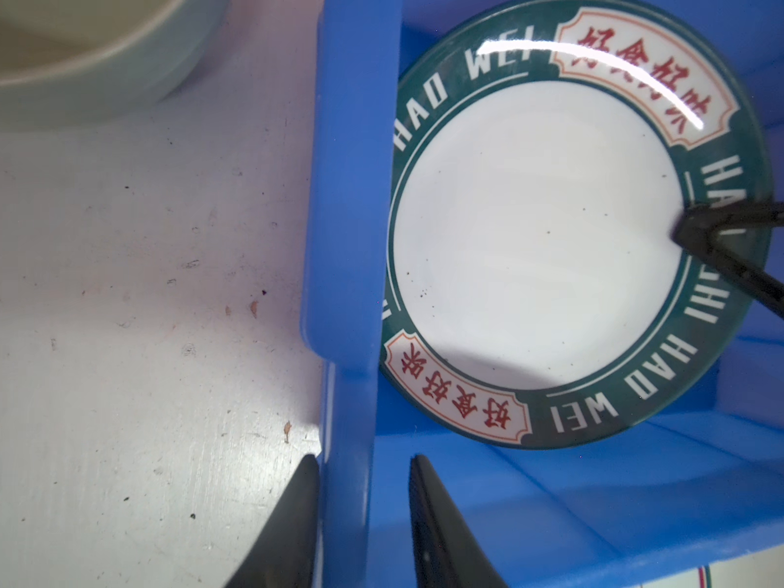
can u tell if the green-rimmed plate at column 576, row 123 is left or right of gripper
right
How far up or down in the gripper frame must the TCP shift to be aligned with the bin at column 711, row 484 in mm?
61 down
How much more forward travel do the fingers need to be level with the bin in mm? Number only.
38
In the end effector frame, what up/down move lines me up with the green-rimmed plate at column 576, row 123 in mm?
83 up
Tell me how much farther the gripper must advance to line up with the green-rimmed plate at column 576, row 123. (in mm) Number only.
111
Tell me whether the bin is left or right of the end effector.
right
